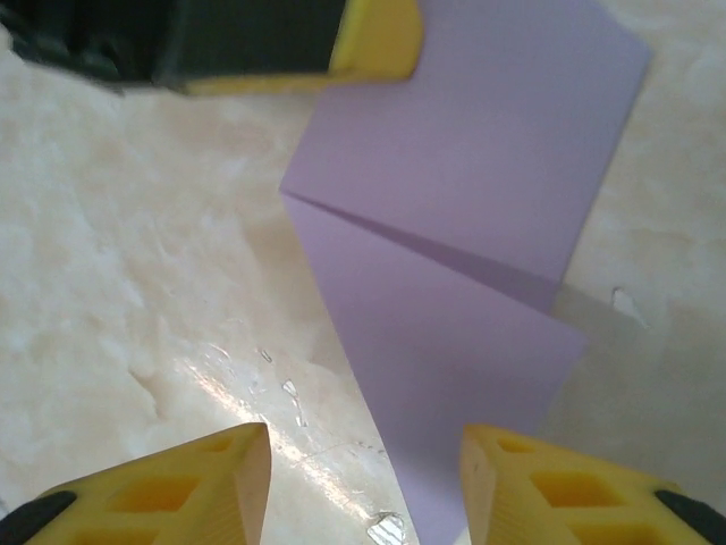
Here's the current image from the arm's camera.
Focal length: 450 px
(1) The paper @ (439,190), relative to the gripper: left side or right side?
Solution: right
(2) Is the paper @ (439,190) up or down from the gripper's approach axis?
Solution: up
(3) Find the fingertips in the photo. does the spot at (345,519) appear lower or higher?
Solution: lower
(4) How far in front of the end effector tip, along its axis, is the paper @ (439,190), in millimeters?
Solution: 99
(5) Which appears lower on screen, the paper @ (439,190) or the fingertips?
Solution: the fingertips
